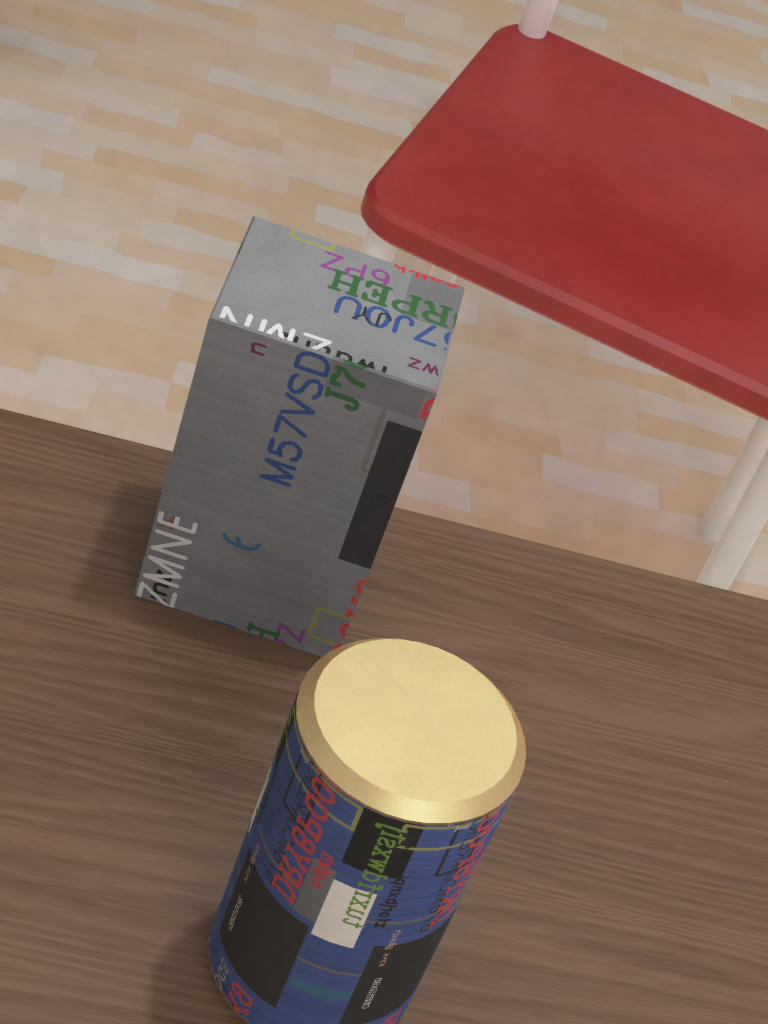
Query: Give me the depth of the box near column 296, row 436. Give it in inches.
Result: 26.1 in
Query: What distance is the can near column 364, row 835 from the camera at? Give it in inches.
Result: 21.1 in
Query: Find the distance between the spot at pixel column 235, row 814 and the camera. Give it in inches.
Result: 26.2 in
Query: Which is closer: the spot at pixel column 692, row 475, the spot at pixel column 383, row 679?
Result: the spot at pixel column 383, row 679
Query: Is the spot at pixel column 233, row 940 nearer to the camera than the spot at pixel column 658, row 611, or the other way round?
Result: the spot at pixel column 233, row 940
